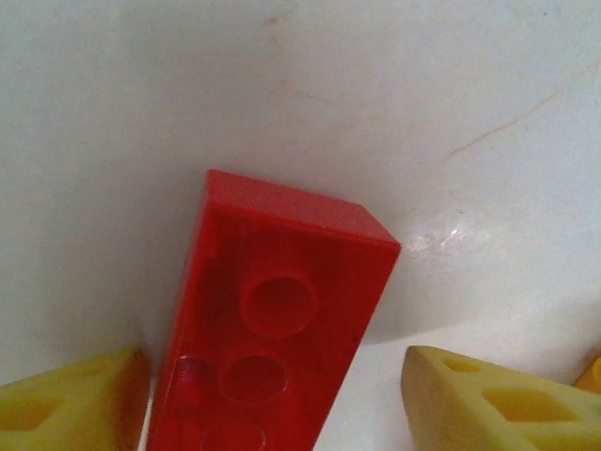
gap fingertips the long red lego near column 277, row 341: 2.6 cm
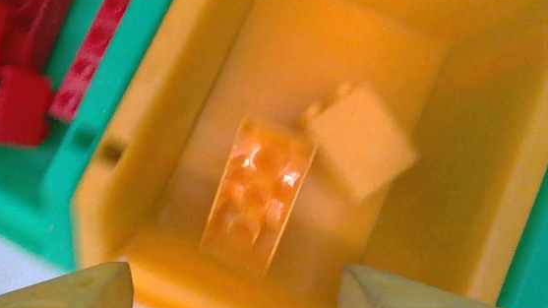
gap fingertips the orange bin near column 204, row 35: 7.9 cm
